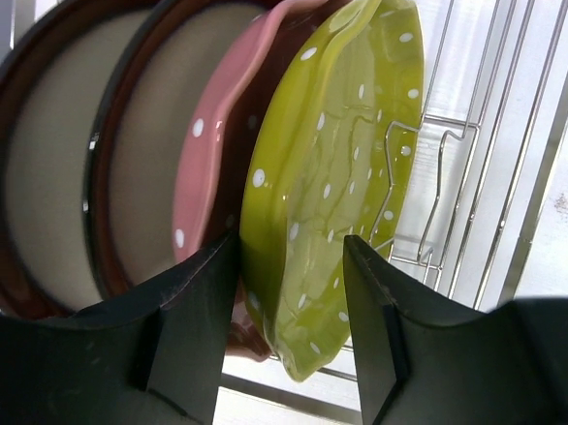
Say whether the dish rack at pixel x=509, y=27 is left of the gripper.
Options: Yes | No
No
What lateral offset do the fingertips have to make up to be aligned with the pink dotted plate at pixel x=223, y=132?
Options: 0.9 inches right | 0.9 inches left
0.9 inches left
How much more must the gripper move forward for its fingers to be level with the pink dotted plate?
0.6 inches
Forward distance along the approach axis, fingertips to the dish rack?
Options: 7.7 inches | 3.7 inches
7.7 inches
